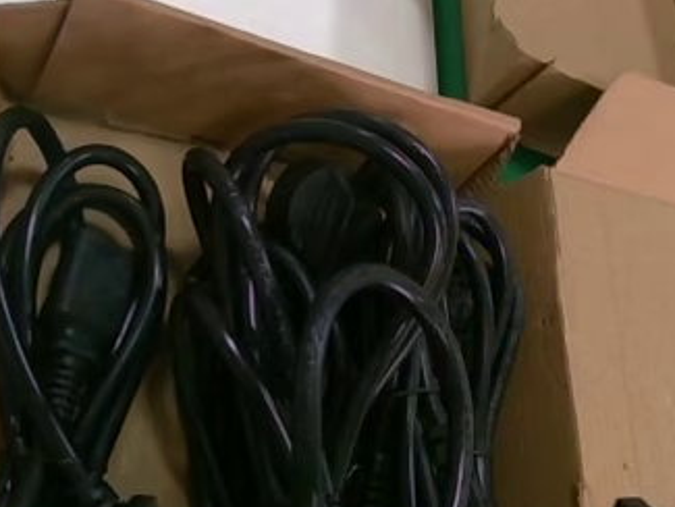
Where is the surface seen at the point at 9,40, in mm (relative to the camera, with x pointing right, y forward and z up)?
(-99, 239, 64)

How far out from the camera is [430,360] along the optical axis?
24.1 cm

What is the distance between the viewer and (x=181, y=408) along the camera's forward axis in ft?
0.830

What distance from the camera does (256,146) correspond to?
25.4 centimetres

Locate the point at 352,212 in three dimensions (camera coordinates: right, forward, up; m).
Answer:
(0.005, 0.270, 0.014)

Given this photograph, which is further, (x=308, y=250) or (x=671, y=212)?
(x=671, y=212)

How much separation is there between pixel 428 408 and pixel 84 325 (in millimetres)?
104

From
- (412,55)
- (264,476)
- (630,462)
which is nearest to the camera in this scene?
(264,476)

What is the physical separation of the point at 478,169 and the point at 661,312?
91 mm

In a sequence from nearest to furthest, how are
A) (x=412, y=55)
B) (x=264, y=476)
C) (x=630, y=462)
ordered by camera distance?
(x=264, y=476), (x=630, y=462), (x=412, y=55)

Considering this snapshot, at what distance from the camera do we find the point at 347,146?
10.00 inches

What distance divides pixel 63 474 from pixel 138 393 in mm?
50

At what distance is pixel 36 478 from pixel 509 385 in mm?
172

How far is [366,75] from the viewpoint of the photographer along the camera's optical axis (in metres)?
0.279

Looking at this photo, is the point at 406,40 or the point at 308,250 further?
the point at 406,40

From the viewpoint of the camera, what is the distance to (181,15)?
245mm

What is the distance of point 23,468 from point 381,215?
128 mm

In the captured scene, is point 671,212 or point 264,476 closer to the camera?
point 264,476

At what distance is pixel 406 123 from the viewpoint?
0.299 meters

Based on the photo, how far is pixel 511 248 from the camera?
11.53 inches

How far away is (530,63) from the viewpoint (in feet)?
1.078

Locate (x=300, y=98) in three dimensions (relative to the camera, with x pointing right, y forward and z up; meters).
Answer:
(-0.013, 0.282, 0.054)

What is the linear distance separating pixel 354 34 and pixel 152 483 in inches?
8.40
